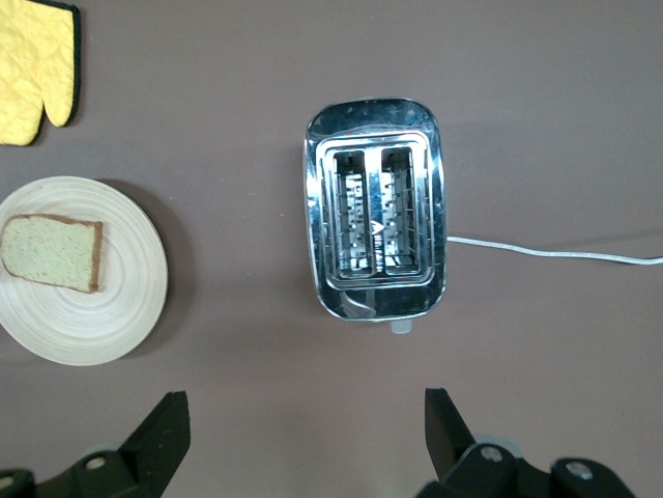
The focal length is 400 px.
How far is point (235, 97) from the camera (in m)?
0.617
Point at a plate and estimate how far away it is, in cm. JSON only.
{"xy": [124, 301], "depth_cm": 64.6}
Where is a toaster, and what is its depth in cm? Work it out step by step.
Location: (375, 208)
Edge pixels: (368, 99), (383, 320)
Size in the image = √((383 - 368)² + (320 - 99)²) = 222 px
Physical size ≈ 24.4 cm
Distance = focal length · physical size / size in the image = 400 · 24.4 / 222 = 44.0 cm
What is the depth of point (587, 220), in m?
0.601
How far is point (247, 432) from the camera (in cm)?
67.7
